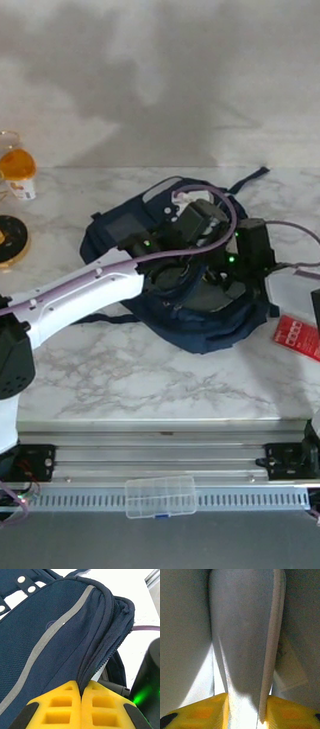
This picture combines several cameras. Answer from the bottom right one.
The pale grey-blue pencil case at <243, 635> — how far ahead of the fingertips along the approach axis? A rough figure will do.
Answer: About 0.01 metres along the axis.
